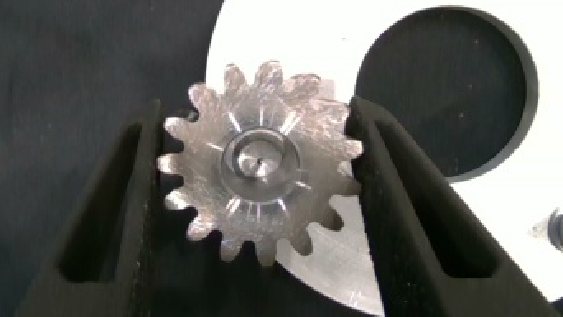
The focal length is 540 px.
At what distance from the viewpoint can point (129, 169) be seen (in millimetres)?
101

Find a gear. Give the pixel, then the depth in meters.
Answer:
(257, 166), 0.109 meters

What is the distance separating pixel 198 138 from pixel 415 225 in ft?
0.144

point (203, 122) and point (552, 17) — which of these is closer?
point (203, 122)

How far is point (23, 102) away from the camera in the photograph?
16.2 cm

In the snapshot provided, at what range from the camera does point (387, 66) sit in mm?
161

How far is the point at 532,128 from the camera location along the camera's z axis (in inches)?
6.18

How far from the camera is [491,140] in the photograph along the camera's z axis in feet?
0.538

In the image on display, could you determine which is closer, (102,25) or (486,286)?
(486,286)

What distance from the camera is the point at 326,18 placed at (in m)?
0.150

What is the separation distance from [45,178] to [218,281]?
6.6cm

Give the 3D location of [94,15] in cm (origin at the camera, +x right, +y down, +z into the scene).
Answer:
(-5.8, -4.4, 15.8)

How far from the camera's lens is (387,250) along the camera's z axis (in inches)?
3.89

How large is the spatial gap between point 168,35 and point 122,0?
0.058 feet

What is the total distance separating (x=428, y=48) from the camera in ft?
0.524

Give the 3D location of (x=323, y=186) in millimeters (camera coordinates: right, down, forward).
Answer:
(8, 6, 111)

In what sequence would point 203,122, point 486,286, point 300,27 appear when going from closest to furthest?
point 486,286
point 203,122
point 300,27

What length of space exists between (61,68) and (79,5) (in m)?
0.020
